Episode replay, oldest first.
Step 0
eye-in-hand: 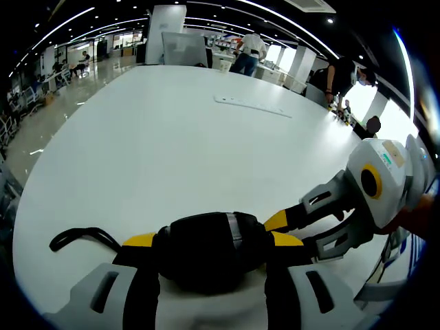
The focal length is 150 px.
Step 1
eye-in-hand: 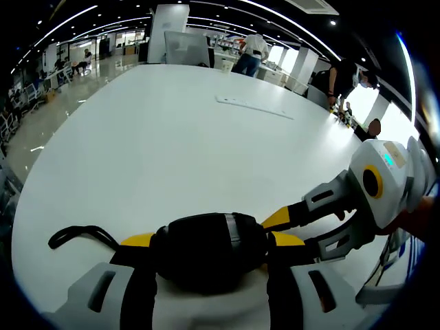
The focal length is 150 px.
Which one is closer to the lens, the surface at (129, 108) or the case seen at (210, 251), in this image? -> the case seen at (210, 251)
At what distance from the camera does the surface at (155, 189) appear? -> 18.6 centimeters
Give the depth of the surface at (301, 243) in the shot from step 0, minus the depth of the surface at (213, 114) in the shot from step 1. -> -27.7 centimeters
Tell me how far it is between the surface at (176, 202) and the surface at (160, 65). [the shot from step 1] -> 98.4 centimeters
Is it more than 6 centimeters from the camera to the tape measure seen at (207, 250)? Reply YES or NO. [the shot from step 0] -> YES
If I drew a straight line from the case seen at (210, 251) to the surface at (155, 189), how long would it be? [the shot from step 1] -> 14.1 centimeters
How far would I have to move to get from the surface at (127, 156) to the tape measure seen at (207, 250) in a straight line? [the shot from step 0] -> 21.5 centimeters
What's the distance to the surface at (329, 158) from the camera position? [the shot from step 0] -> 36.1 centimeters
